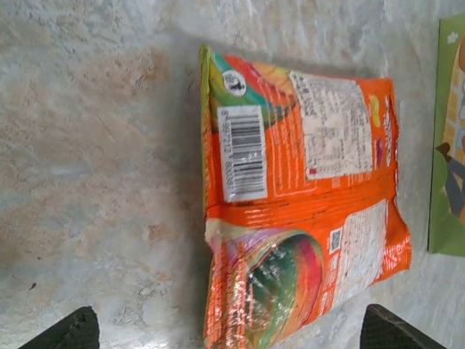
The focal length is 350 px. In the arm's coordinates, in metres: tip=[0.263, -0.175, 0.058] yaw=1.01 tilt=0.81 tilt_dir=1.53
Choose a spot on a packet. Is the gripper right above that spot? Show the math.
Packet: pixel (306, 228)
Spot straight below the gripper: (136, 280)
Offset right in the picture ≈ 0.068 m
Offset up in the picture ≈ 0.014 m
Picture right, in the arm's axes = (cos(yaw), sin(yaw)) = (cos(1.01), sin(1.01)) = (0.532, 0.847)
Picture up, in the arm's axes = (-sin(yaw), cos(yaw)) = (-0.847, 0.532)
Move = offset right × picture right + offset up × picture up = 0.068 × (0.532, 0.847) + 0.014 × (-0.847, 0.532) = (0.024, 0.065) m
Goal = tip + move = (0.263, -0.175) + (0.024, 0.065) = (0.287, -0.110) m
Distance to move = √(0.024² + 0.065²) = 0.069 m
Lined up (within 0.02 m)? 0.069 ≥ 0.02, so no
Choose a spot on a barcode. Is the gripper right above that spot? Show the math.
Barcode: pixel (240, 122)
Spot straight below the gripper: (136, 280)
Offset right in the picture ≈ 0.034 m
Offset up in the picture ≈ 0.059 m
Picture right, in the arm's axes = (cos(yaw), sin(yaw)) = (cos(1.01), sin(1.01)) = (0.532, 0.847)
Picture up, in the arm's axes = (-sin(yaw), cos(yaw)) = (-0.847, 0.532)
Move = offset right × picture right + offset up × picture up = 0.034 × (0.532, 0.847) + 0.059 × (-0.847, 0.532) = (-0.032, 0.060) m
Goal = tip + move = (0.263, -0.175) + (-0.032, 0.060) = (0.231, -0.115) m
Distance to move = √((-0.032)² + 0.060²) = 0.068 m
Lined up (within 0.02 m)? 0.068 ≥ 0.02, so no
